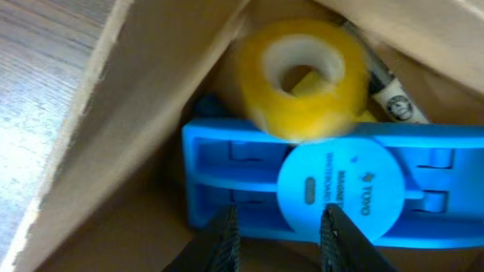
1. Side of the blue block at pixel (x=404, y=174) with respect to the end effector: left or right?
Right!
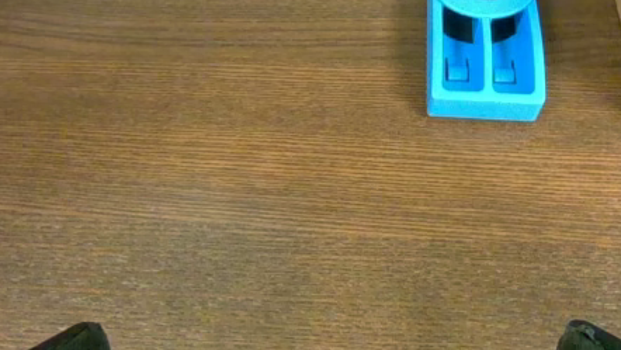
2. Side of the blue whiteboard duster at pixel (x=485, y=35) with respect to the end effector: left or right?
Right!
